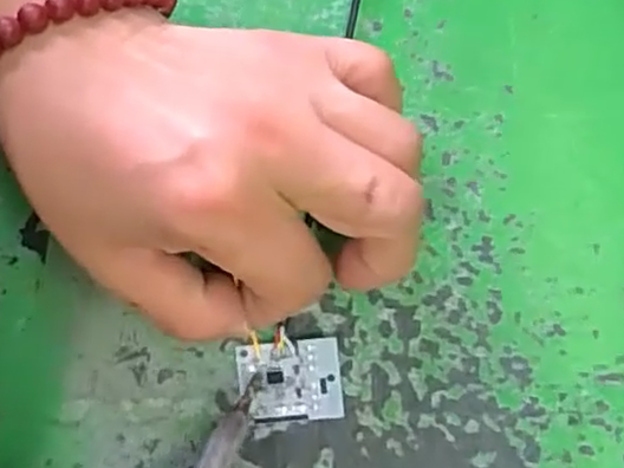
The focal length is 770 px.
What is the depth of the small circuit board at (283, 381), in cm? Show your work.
Edges: (237, 383), (342, 383)
Real size ~ 3.3 cm
Size in pixels = 342 - 237 = 105 px
Distance from the camera = focal length * real size / size in pixels = 770 * 3.3 / 105 = 24.2 cm
